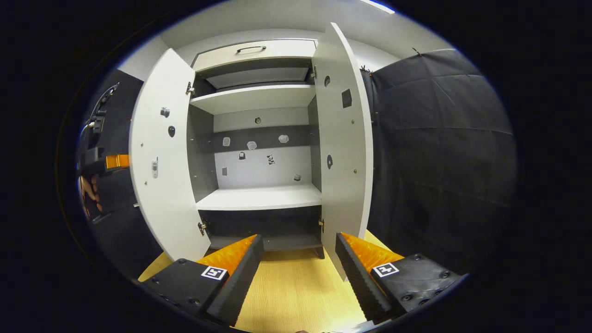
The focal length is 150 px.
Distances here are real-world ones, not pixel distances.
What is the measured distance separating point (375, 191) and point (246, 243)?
110.8 centimetres

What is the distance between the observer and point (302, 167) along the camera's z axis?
2.322ft

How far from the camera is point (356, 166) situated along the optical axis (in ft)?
0.799

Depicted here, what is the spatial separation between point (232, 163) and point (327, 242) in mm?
560

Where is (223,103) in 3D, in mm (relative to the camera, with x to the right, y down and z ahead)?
(-304, -311, 500)

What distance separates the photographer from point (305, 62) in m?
0.454

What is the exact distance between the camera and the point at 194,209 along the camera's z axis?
0.402m

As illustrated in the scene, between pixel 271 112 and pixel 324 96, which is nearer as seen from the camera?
pixel 324 96

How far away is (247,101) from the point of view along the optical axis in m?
0.530

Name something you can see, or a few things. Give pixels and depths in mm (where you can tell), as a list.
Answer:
- shoe cabinet (259, 138): 663 mm
- wooden floor (296, 286)

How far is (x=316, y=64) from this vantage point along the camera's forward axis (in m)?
0.364

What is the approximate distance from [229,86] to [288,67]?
35.4 cm

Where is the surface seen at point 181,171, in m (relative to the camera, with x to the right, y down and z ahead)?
(-0.369, 0.004, 0.369)

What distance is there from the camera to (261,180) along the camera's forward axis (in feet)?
2.265

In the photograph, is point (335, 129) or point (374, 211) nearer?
point (335, 129)

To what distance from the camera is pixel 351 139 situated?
249 mm

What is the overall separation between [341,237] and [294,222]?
0.576 metres

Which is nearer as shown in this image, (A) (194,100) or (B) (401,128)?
(A) (194,100)
